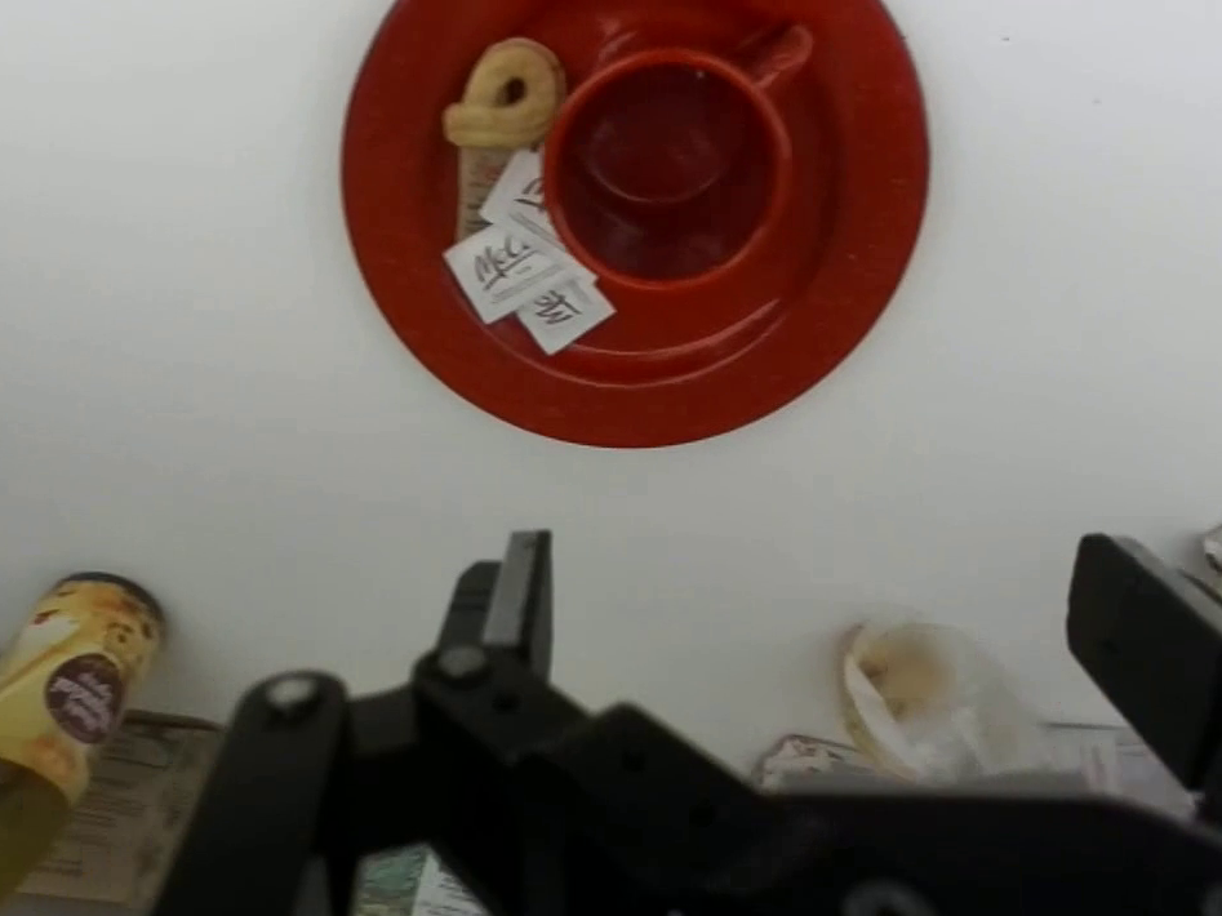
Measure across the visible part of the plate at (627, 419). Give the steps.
Physical size ≈ 26.4 cm
Opposite edges: (346, 224), (921, 224)
Apparent size = 921 - 346 = 575 px
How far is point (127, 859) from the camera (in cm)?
65.9
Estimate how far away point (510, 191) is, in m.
0.425
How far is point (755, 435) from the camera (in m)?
0.520
